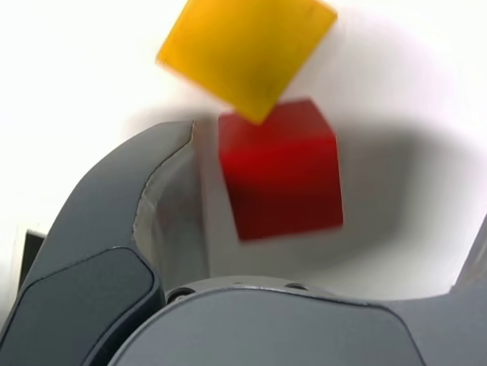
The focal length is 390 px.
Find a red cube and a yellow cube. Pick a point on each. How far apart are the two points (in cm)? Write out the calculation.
Red cube: at (280, 181), depth ~ 13.0 cm
Yellow cube: at (245, 30), depth ~ 11.1 cm
Difference in the image plane ~ 4.7 cm
Depth difference = 13.0 - 11.1 = 1.9 cm
Total distance = sqrt(difference in the image plane**2 + depth difference**2) = sqrt(4.7**2 + 1.9**2) = 5.1 cm
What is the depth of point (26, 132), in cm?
17.7
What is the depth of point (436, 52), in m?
0.151
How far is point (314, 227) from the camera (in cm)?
13.7
